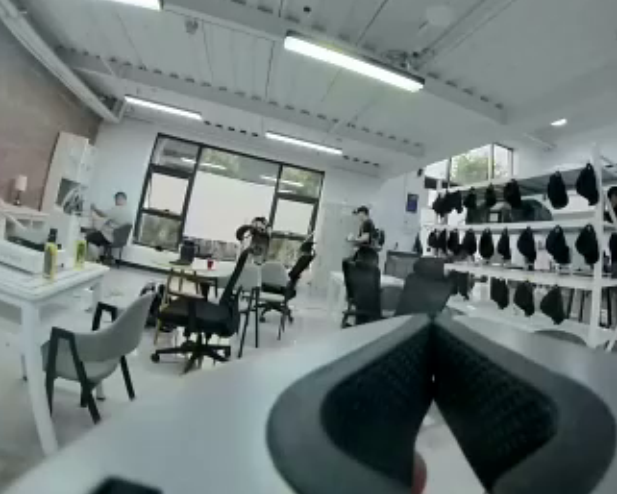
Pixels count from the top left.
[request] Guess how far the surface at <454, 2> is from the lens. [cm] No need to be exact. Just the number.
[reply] 133
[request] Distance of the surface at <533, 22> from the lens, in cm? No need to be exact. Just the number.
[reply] 120
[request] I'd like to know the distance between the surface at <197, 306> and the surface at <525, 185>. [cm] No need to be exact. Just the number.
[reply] 288
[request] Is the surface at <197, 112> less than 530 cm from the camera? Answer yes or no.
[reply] Yes.
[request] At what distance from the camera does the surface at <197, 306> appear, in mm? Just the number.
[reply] 2466
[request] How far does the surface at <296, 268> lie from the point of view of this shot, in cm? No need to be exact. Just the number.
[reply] 392
